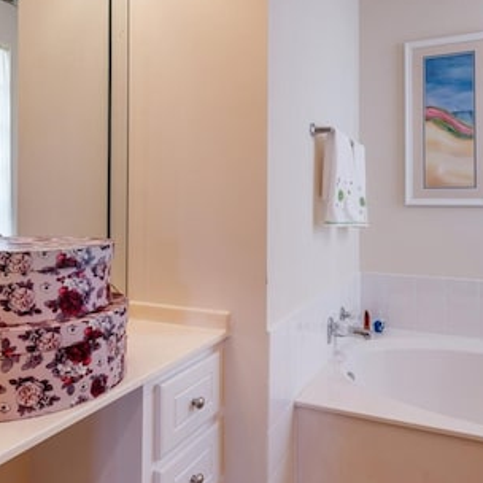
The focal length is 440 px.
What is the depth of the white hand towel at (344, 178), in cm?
174.3
